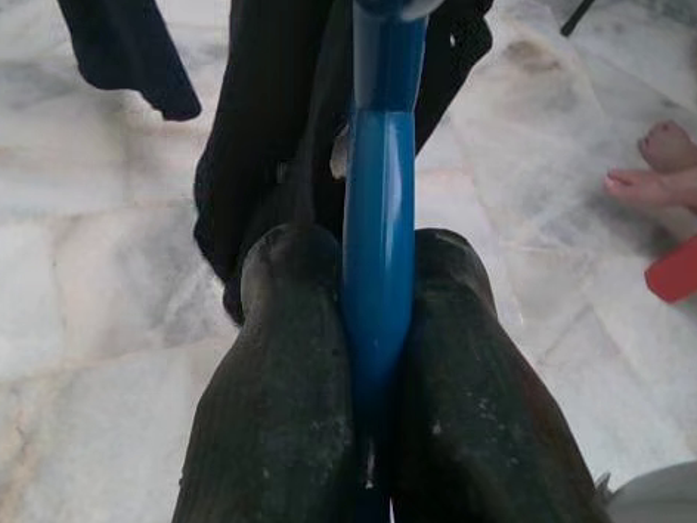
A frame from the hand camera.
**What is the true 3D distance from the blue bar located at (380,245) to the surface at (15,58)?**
1.174m

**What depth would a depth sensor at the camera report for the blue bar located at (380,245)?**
0.071m

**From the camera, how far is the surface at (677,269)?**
0.940m

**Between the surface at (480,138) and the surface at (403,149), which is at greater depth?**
the surface at (480,138)

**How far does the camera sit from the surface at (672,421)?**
0.885m

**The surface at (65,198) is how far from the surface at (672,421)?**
0.959m

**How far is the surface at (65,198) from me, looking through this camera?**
0.894m

